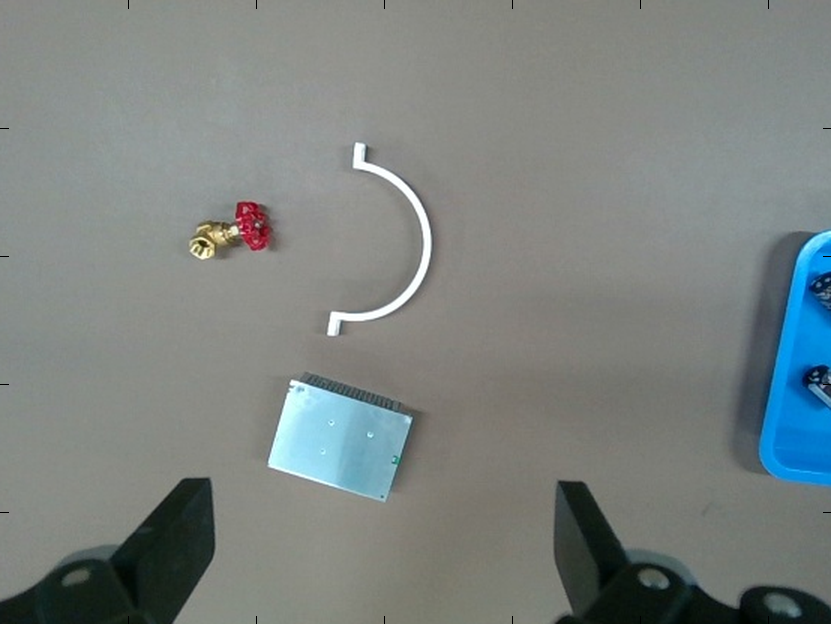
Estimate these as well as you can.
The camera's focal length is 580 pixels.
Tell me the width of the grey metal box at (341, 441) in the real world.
around 13.2 cm
